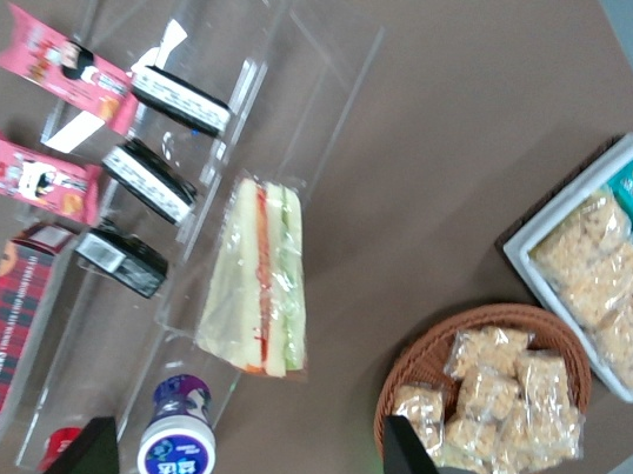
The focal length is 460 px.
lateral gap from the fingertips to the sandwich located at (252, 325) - 1.1 centimeters left.
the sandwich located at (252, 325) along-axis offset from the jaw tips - 13.8 centimeters.
